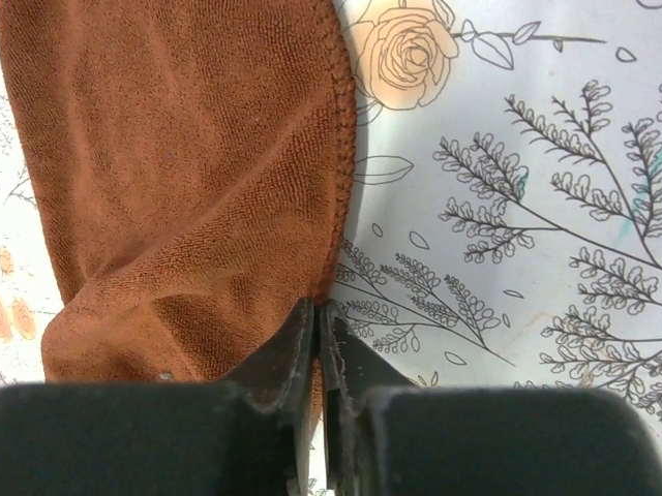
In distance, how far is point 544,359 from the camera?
122 mm

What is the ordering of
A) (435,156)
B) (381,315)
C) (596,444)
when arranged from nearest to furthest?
(596,444) → (435,156) → (381,315)

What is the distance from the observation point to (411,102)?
12.4 centimetres

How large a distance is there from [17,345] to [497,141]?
0.321 m

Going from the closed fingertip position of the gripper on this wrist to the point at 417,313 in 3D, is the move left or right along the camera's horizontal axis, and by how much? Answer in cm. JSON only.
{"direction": "right", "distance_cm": 3.1}

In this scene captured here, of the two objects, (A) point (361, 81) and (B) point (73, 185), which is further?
(B) point (73, 185)

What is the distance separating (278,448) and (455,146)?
0.095 meters

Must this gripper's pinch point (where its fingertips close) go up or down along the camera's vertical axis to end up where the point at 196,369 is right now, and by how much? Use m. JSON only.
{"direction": "down", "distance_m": 0.029}

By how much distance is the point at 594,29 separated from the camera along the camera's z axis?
3.95 inches

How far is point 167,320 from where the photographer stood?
0.177 m

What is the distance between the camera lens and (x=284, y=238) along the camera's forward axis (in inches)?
5.77

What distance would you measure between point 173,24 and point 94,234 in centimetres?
10.8

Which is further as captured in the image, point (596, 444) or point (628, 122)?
point (628, 122)

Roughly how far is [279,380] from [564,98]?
0.298 ft

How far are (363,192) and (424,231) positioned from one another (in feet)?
0.073

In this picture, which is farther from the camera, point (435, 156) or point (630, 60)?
point (435, 156)

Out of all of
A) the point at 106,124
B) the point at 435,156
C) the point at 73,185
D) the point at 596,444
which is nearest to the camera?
the point at 596,444

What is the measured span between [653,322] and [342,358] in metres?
0.076

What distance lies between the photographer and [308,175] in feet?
0.450

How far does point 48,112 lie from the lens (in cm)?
20.2

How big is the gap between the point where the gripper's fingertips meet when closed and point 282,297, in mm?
14

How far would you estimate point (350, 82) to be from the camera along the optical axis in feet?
0.423

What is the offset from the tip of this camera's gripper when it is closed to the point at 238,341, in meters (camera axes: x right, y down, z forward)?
(-0.031, 0.017, 0.022)

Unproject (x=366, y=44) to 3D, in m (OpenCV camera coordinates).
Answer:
(0.010, -0.057, 0.127)

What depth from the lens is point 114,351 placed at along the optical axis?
21.4 cm

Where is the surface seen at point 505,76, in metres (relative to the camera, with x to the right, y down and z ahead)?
(0.043, -0.042, 0.111)

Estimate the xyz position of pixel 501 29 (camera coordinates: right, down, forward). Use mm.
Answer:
(41, -53, 109)
